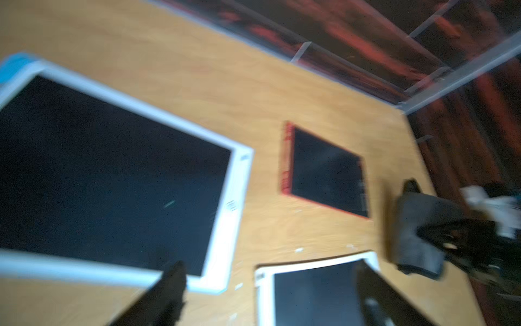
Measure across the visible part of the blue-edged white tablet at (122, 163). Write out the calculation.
Real span ≈ 21.3 cm
Edges: (112, 285), (128, 95)
Span in the image = sqrt((128 - 112)^2 + (285 - 95)^2) = 191 px
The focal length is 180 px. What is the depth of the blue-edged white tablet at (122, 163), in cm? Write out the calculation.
Distance from the camera = focal length * real span / span in the image = 180 * 21.3 / 191 = 20.1 cm
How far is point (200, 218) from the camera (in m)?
0.237
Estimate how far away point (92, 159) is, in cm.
20.5
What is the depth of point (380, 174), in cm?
48.1
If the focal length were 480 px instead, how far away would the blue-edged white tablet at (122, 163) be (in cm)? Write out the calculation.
Distance from the camera = focal length * real span / span in the image = 480 * 21.3 / 191 = 53.5 cm
